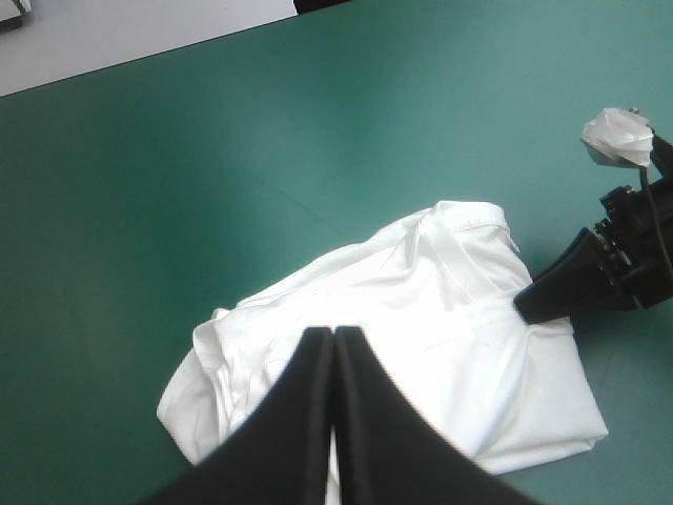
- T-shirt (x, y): <421, 317>
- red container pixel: Not found
